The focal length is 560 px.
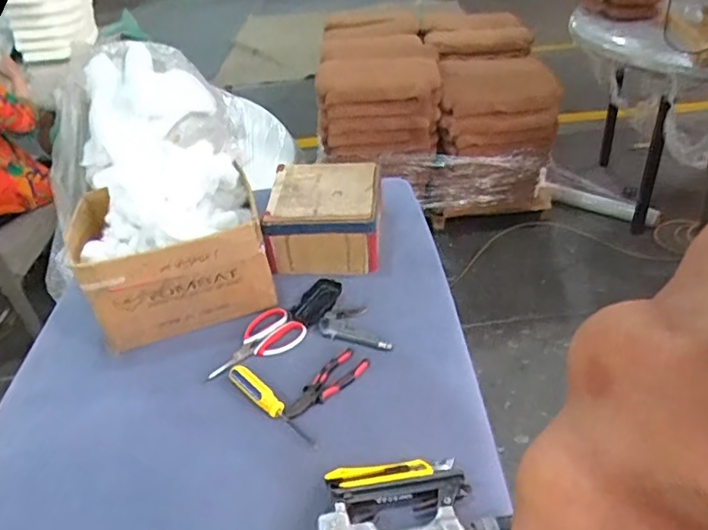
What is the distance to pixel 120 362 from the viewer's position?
955 mm

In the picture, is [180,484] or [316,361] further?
[316,361]

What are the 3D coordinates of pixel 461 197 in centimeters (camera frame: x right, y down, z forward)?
(45.5, -28.5, 237.4)

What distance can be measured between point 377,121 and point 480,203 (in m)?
0.61

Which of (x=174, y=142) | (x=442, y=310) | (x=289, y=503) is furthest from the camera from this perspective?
(x=174, y=142)

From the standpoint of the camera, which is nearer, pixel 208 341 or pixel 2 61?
pixel 208 341

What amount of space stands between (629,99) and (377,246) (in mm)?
1585

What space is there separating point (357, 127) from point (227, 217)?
3.950 ft

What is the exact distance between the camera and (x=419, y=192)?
2.39 m

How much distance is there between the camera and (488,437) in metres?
0.80

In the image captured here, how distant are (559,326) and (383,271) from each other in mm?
1088

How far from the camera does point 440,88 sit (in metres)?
2.08

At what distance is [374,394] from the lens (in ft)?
2.83

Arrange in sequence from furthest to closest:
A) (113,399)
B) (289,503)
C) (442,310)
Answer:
(442,310) > (113,399) > (289,503)

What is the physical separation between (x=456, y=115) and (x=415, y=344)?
4.324ft

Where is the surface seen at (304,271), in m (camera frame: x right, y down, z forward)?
(-0.098, 0.012, 1.129)

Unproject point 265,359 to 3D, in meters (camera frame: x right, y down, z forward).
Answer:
(-0.146, 0.158, 0.943)

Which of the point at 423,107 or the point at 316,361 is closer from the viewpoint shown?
the point at 316,361

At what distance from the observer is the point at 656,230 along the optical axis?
2262 millimetres

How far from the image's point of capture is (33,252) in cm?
203.5

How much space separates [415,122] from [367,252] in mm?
1146

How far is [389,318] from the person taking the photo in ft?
3.24

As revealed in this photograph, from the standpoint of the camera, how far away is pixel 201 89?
220.3cm
